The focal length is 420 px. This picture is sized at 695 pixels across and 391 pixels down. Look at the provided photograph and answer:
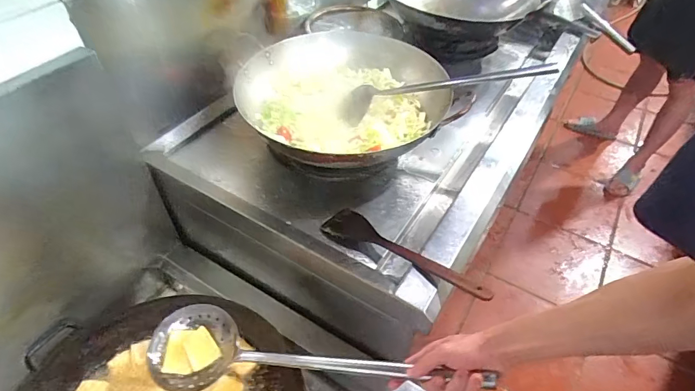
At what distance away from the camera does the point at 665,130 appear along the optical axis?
204.4 cm

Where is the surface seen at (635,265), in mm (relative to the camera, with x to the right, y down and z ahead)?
(1208, 294, 1749)

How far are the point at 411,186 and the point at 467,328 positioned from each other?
2.646 ft

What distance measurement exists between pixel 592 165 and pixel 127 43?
224.0 cm

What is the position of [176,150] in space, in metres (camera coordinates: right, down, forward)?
(-0.411, -0.108, 1.003)

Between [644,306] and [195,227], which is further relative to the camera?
[195,227]

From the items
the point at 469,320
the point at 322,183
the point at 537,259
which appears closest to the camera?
the point at 322,183

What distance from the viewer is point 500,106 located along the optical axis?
1298 millimetres

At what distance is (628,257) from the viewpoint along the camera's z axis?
1778 mm

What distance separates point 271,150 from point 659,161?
2049mm

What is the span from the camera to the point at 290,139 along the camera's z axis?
956 millimetres

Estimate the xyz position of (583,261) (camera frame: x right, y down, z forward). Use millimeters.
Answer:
(1006, 279, 1776)

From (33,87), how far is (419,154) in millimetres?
804

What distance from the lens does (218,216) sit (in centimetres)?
90.1

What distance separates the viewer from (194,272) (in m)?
1.053

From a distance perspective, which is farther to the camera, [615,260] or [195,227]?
[615,260]

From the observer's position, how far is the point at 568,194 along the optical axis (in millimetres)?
2111

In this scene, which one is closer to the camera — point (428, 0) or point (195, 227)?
point (195, 227)

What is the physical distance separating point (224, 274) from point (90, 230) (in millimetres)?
316

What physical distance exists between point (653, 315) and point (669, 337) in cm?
2.6

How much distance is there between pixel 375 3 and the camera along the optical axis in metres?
1.710

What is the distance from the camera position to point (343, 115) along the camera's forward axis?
3.302ft

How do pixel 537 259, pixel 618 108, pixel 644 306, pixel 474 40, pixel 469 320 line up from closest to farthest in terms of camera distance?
1. pixel 644 306
2. pixel 474 40
3. pixel 469 320
4. pixel 537 259
5. pixel 618 108
